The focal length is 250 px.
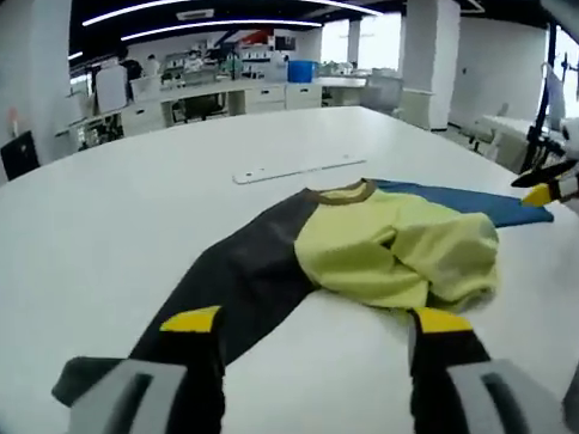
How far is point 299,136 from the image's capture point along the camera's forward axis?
27.80 inches

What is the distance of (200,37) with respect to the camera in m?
5.12

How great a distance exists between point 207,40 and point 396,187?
23.089 ft

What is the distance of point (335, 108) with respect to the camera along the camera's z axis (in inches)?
43.21

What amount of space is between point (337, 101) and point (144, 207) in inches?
129.28

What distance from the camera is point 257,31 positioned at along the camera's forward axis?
5.38 metres

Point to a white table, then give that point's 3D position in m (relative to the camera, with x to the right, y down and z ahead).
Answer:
(99, 236), at (-0.319, 0.036, 0.335)

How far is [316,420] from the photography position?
5.88 inches

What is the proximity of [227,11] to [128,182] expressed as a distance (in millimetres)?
6809

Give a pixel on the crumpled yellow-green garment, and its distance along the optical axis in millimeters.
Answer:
[398,251], 242 millimeters

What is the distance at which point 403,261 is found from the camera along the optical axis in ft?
0.78

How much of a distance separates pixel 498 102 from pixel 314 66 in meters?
3.65

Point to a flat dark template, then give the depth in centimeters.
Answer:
(243,271), 27.8 centimeters

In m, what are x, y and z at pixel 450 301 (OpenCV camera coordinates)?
(0.174, 0.097, 0.226)

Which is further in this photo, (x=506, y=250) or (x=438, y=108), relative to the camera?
(x=438, y=108)

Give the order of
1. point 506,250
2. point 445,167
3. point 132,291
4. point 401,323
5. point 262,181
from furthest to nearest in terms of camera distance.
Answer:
point 445,167 → point 262,181 → point 506,250 → point 132,291 → point 401,323

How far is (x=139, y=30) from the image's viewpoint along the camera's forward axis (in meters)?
4.18

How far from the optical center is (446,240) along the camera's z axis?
0.719 ft

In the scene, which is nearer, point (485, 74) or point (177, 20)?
point (485, 74)

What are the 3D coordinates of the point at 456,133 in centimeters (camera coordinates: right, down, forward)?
(303.1, -152.4, 370.8)
